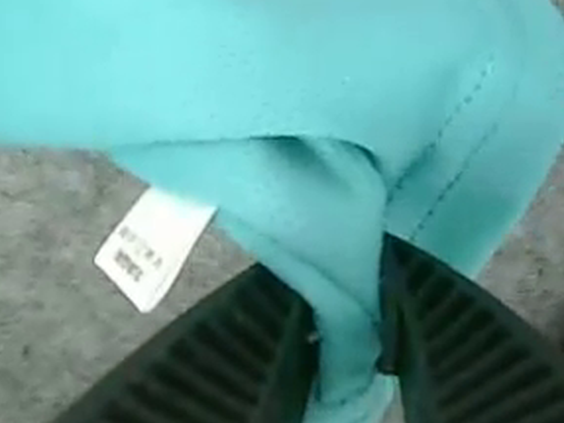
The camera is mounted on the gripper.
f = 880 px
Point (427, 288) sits 12.0 cm from the camera.
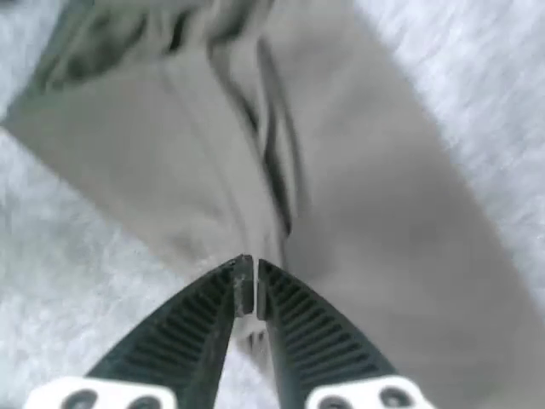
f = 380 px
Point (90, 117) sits 15.3 cm from the camera.
